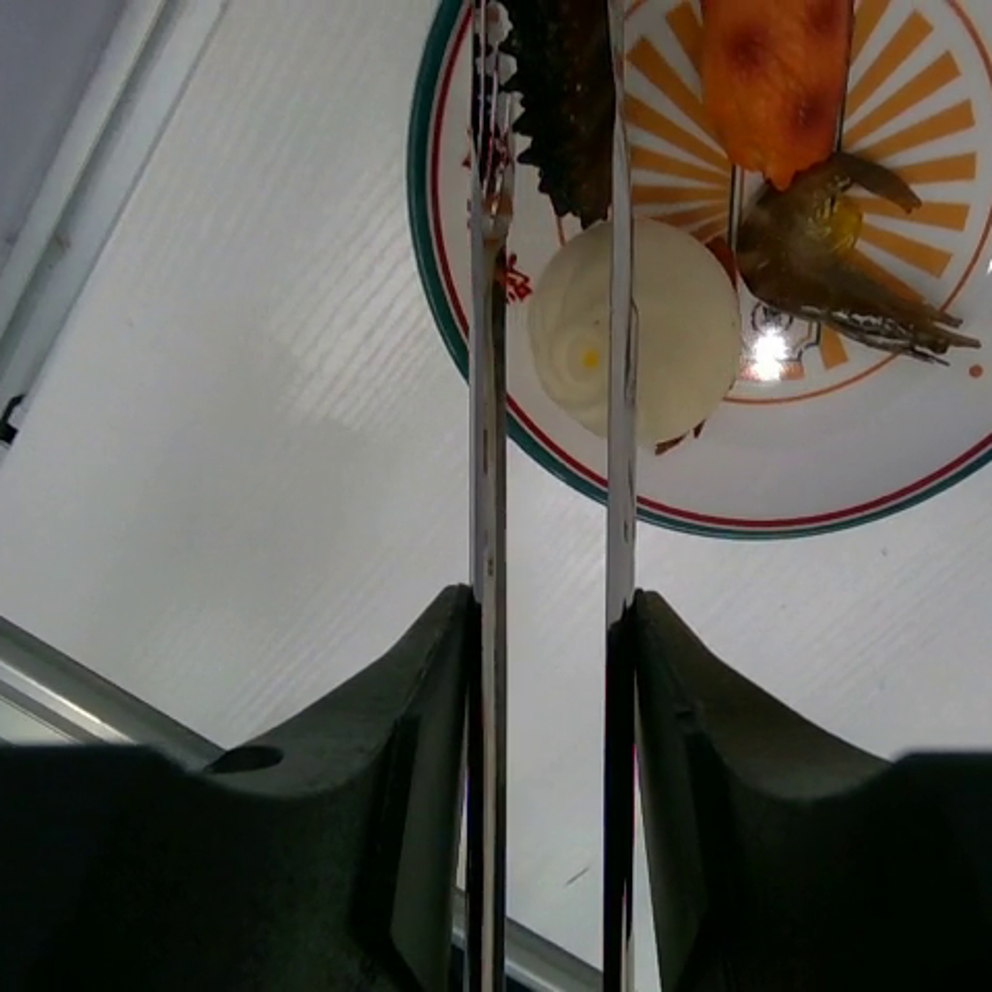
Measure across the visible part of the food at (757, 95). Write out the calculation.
True size ≈ 3.5 cm
Edge pixels: (705, 95), (844, 95)
Apparent size = 844 - 705 = 139 px
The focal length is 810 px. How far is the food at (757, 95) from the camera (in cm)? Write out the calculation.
Depth = focal length · true size / apparent size = 810 · 3.5 / 139 = 20.4 cm
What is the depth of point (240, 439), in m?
0.277
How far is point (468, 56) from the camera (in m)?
0.206
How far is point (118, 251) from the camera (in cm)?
25.3
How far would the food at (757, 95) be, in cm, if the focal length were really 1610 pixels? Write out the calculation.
Depth = focal length · true size / apparent size = 1610 · 3.5 / 139 = 40.5 cm
